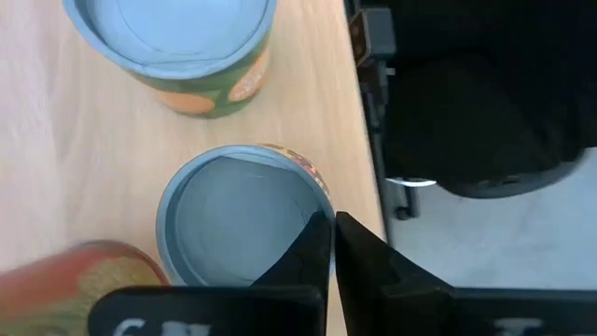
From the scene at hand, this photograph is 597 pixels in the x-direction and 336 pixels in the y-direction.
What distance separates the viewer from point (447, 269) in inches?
44.43

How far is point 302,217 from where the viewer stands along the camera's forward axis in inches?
4.34

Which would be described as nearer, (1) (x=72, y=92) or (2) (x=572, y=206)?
(1) (x=72, y=92)

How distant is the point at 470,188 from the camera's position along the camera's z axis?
52.9 centimetres

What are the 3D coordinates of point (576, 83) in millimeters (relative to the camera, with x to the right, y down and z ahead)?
(373, -119, 405)

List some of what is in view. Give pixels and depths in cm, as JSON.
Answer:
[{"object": "pale-blue-topped can", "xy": [237, 224], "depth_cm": 11.0}, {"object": "green-and-orange can", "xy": [177, 42], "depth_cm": 9.5}, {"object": "red can", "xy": [84, 271], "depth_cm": 10.8}]

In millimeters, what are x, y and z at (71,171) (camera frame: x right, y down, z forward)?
(-104, 0, 135)

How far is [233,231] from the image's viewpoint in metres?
0.11

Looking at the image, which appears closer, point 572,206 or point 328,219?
point 328,219

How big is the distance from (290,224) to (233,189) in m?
0.02

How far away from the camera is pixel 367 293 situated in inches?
2.59

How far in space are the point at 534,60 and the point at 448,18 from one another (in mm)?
131

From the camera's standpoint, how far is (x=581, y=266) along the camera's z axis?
122.0 cm

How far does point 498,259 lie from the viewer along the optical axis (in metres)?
1.17

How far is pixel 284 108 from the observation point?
0.500 feet

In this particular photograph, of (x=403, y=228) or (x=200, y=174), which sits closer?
(x=200, y=174)

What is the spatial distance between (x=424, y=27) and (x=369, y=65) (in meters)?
0.23

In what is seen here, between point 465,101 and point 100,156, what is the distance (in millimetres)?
466
